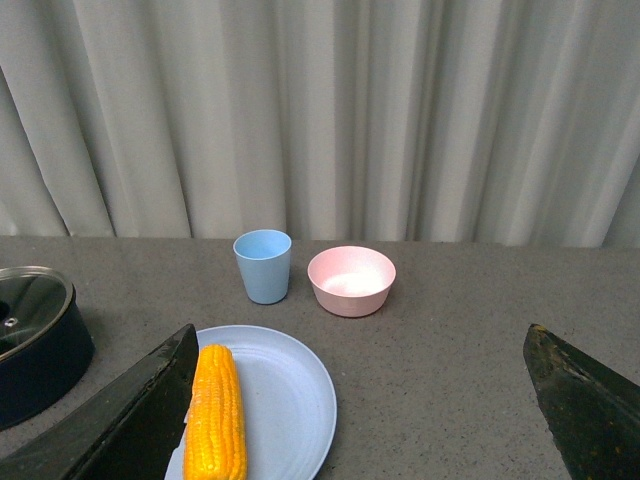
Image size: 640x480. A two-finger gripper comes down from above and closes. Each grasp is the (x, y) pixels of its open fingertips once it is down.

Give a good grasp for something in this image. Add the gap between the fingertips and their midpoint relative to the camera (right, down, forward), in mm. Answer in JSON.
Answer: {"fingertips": [[231, 276], [299, 267]], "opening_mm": 89, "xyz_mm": [-72, 36, 524]}

